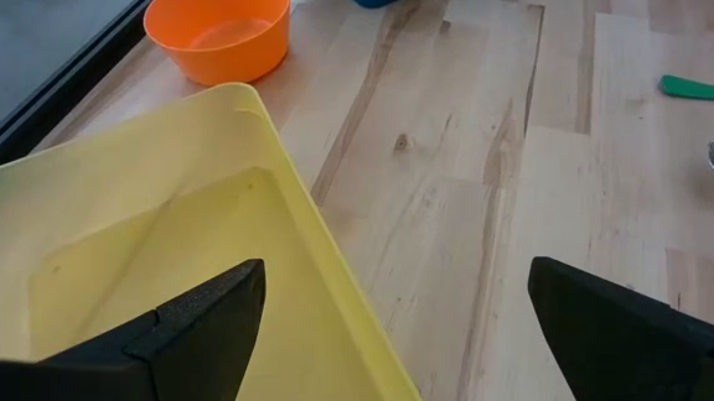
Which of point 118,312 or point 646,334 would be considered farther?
point 118,312

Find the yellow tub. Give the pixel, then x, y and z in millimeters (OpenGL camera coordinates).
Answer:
(148, 250), at (-134, -32, -259)

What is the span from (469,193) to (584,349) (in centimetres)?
18.5

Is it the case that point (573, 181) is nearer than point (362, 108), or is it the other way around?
point (573, 181)

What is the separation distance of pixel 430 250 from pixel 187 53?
22.7 centimetres

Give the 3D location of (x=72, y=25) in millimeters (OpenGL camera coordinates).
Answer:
(-1401, 864, -1983)

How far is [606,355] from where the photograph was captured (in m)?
0.076

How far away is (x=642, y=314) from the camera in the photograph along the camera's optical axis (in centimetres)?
7.0

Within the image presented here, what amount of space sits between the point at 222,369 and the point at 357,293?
101 millimetres

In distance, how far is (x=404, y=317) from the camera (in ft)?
0.727

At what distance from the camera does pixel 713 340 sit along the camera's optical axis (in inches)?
2.40

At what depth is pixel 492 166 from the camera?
27.4 centimetres

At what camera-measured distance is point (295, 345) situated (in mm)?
219

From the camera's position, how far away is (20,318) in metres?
0.238

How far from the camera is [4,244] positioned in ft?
0.787

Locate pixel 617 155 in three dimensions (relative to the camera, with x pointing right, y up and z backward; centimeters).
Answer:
(17.8, 3.1, -27.1)

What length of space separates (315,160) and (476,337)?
0.158m

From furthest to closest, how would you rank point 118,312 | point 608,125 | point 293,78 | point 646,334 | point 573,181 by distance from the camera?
point 293,78 > point 608,125 > point 573,181 > point 118,312 > point 646,334
